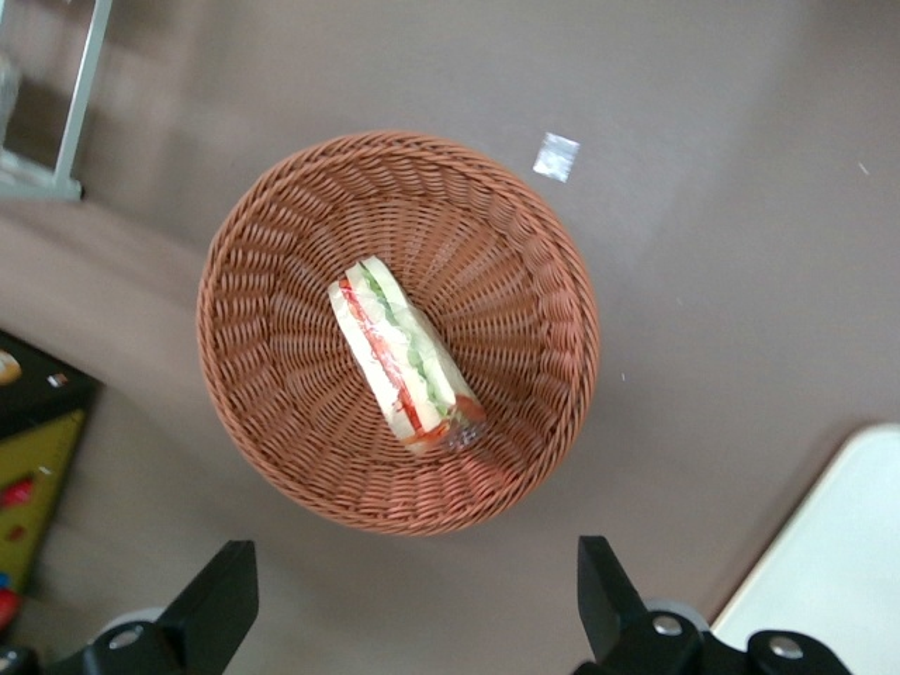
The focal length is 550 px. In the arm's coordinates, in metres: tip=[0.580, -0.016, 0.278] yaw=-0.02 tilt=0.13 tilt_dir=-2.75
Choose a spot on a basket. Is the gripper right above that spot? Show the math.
Basket: at (483, 256)
Where the gripper would land: (476, 339)
Gap right in the picture: about 0.005 m
Gap up in the picture: about 0.063 m
Picture right, in the arm's axes = (cos(yaw), sin(yaw)) = (cos(-0.02), sin(-0.02)) = (1.000, -0.020)
Picture up, in the arm's axes = (-sin(yaw), cos(yaw)) = (0.020, 1.000)
Move = gap right * picture right + gap up * picture up = 0.005 * (1.000, -0.020) + 0.063 * (0.020, 1.000) = (0.006, 0.063) m
Target = tip + move = (0.580, -0.016) + (0.006, 0.063) = (0.586, 0.047) m
Distance to move = sqrt(0.006^2 + 0.063^2) = 0.063 m
Lined up (within 0.02 m)? 0.063 >= 0.02, so no
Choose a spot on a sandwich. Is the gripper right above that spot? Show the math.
Sandwich: at (429, 407)
Where the gripper would land: (476, 339)
Gap right in the picture: about -0.021 m
Gap up in the picture: about -0.019 m
Picture right, in the arm's axes = (cos(yaw), sin(yaw)) = (cos(-0.02), sin(-0.02)) = (1.000, -0.020)
Picture up, in the arm's axes = (-sin(yaw), cos(yaw)) = (0.020, 1.000)
Move = gap right * picture right + gap up * picture up = -0.021 * (1.000, -0.020) + (-0.019) * (0.020, 1.000) = (-0.021, -0.019) m
Target = tip + move = (0.580, -0.016) + (-0.021, -0.019) = (0.559, -0.035) m
Distance to move = sqrt((-0.021)^2 + (-0.019)^2) = 0.028 m
Lined up (within 0.02 m)? 0.028 >= 0.02, so no
